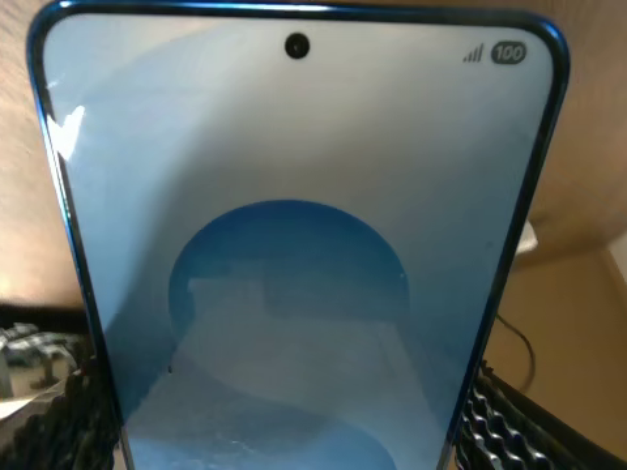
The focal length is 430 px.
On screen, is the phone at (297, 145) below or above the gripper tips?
above
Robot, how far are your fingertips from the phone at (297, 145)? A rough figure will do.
6 cm
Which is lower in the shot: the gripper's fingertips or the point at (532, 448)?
the point at (532, 448)
